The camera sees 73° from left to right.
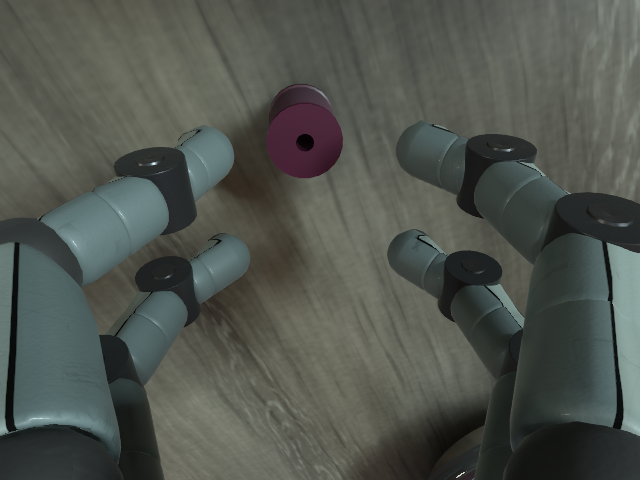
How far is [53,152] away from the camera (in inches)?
6.64

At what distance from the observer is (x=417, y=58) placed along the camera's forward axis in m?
0.161

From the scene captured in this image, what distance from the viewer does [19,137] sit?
165 millimetres

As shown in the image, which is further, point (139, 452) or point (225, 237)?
point (225, 237)

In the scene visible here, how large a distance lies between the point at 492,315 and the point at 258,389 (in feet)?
0.557

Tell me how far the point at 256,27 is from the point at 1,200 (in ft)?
0.410

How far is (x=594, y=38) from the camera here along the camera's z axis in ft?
0.533

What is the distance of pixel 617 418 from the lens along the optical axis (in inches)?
1.75

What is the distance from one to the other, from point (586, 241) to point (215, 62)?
0.442 ft

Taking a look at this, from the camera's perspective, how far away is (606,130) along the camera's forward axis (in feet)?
0.596

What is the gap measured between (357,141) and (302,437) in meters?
0.190

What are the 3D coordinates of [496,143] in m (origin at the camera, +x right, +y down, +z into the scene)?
(0.042, -0.023, 0.104)

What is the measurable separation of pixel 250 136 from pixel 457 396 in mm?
197

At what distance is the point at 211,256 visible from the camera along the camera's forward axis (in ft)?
0.438

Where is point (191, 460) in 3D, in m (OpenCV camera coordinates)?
(-0.081, 0.139, 0.273)

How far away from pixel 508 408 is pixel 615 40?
0.152 metres

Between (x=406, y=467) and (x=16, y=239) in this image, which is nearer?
(x=16, y=239)

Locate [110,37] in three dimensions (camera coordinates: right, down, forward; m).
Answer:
(-0.073, -0.070, 0.150)

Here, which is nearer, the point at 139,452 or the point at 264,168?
the point at 139,452

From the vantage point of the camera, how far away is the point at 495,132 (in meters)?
0.178

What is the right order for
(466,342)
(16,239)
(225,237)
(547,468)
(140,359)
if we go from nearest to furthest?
(547,468)
(16,239)
(140,359)
(225,237)
(466,342)

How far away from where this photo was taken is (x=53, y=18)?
14.6 centimetres

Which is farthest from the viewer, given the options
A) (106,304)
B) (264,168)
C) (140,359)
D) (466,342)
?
(466,342)
